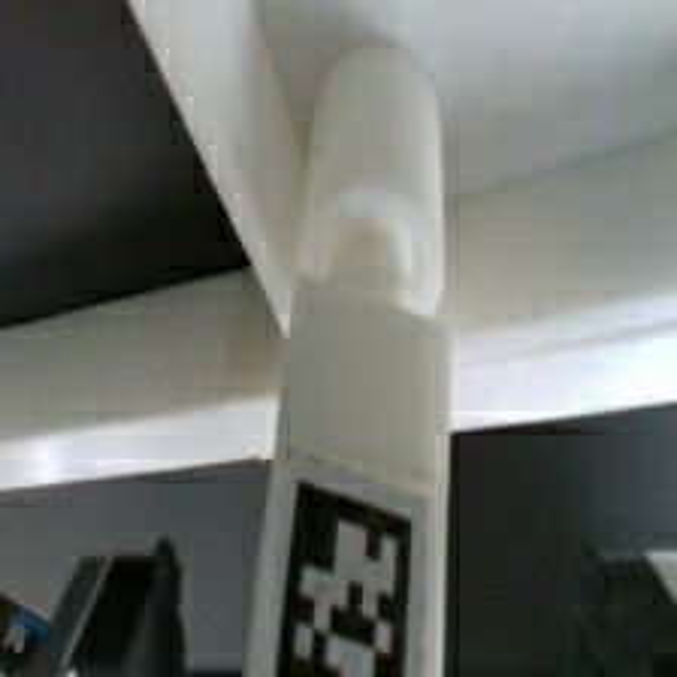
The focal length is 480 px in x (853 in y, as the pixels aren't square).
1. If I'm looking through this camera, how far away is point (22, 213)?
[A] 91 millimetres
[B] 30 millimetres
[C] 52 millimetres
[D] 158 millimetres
[D]
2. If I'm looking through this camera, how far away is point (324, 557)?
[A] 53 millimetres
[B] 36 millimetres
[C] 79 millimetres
[C]
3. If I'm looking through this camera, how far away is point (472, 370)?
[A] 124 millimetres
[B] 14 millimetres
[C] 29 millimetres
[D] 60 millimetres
[A]
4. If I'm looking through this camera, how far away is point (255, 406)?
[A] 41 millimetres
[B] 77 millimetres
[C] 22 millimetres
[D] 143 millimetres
[D]
